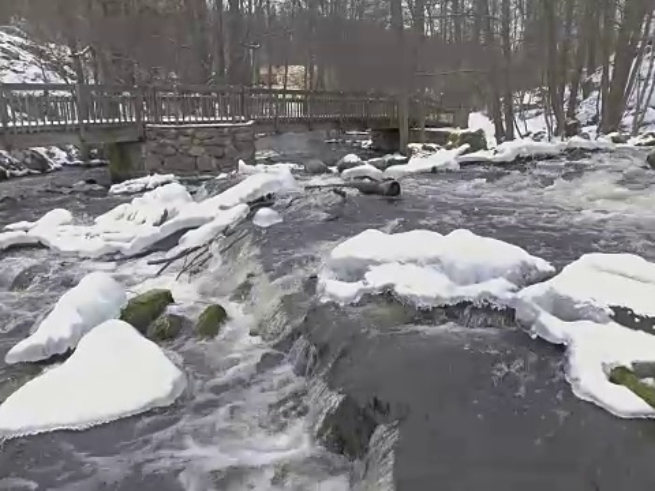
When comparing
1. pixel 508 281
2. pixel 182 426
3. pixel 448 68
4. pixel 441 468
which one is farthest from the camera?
pixel 448 68

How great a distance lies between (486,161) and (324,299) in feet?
26.1

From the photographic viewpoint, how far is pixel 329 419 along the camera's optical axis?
12.5ft

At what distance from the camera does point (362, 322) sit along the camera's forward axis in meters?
4.56

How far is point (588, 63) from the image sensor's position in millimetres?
17410

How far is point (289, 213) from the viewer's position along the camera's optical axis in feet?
27.6

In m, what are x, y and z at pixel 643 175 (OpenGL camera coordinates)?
(4.96, 1.10, -9.92)

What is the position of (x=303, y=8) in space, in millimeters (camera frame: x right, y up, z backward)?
(-1055, 10505, -28288)

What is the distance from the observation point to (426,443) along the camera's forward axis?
3.19 m

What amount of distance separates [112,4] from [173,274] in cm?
1624

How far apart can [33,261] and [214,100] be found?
7.62m

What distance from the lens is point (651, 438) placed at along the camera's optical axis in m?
3.06

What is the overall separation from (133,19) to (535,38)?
12.5 meters

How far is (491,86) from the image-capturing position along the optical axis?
1547cm

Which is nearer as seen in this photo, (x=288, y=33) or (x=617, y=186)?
(x=617, y=186)

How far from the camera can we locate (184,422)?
4142 millimetres

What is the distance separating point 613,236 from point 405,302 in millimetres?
3154

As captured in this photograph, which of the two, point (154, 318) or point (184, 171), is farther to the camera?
point (184, 171)

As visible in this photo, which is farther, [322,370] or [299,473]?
[322,370]

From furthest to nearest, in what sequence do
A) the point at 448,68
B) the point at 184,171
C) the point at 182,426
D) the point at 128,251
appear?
1. the point at 448,68
2. the point at 184,171
3. the point at 128,251
4. the point at 182,426

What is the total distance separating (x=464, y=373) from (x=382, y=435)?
2.43ft

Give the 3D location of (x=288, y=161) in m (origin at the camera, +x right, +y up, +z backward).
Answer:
(-1.10, 2.38, -18.12)

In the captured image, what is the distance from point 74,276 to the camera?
7.29 m
